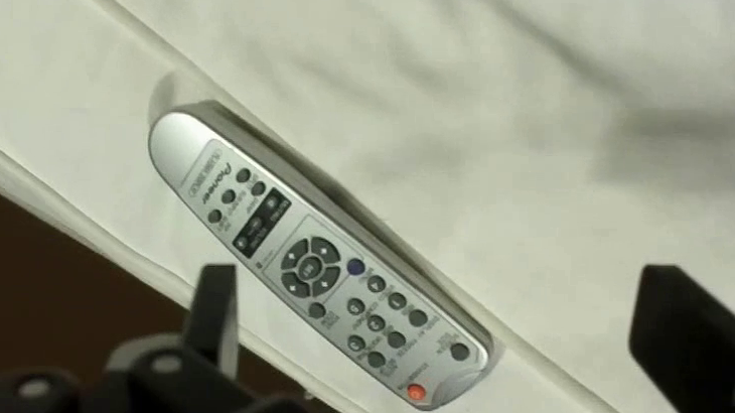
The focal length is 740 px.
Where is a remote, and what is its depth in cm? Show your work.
Pixel: (315, 256)
Endpoints: (157, 122), (469, 388)
Size in pixels = √((469 − 157)² + (388 − 122)²) = 410 px
True size ≈ 16.7 cm
Distance = focal length × true size ÷ size in pixels = 740 × 16.7 ÷ 410 = 30.1 cm
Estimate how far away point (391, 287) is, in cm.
29.0
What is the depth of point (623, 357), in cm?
28.5
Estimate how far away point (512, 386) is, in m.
0.299
